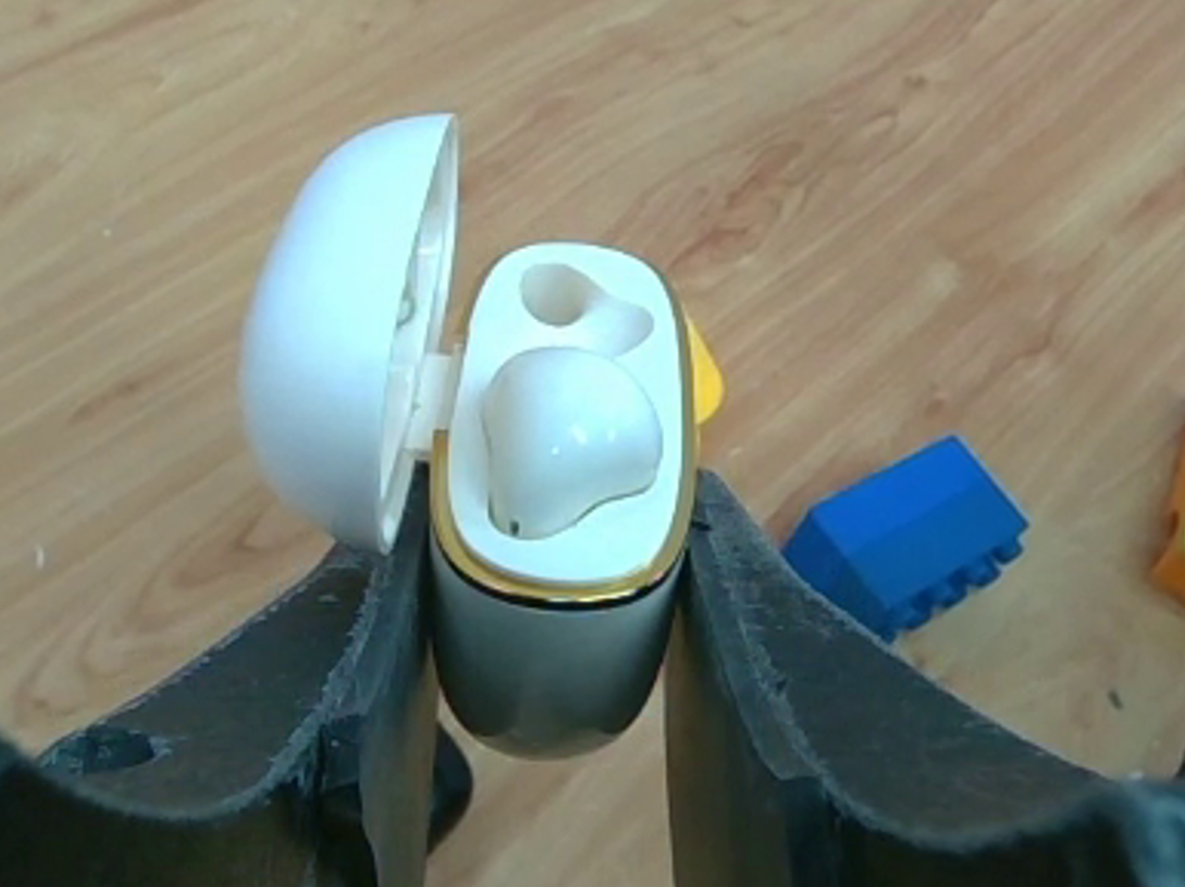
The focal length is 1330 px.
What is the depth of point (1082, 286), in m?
0.537
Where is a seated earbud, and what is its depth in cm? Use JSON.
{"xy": [575, 440], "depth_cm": 10.8}
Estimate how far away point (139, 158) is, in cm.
48.3
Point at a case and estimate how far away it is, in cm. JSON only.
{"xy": [563, 664], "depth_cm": 10.9}
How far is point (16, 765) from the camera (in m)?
0.035
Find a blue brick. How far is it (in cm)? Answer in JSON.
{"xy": [907, 532], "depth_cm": 40.8}
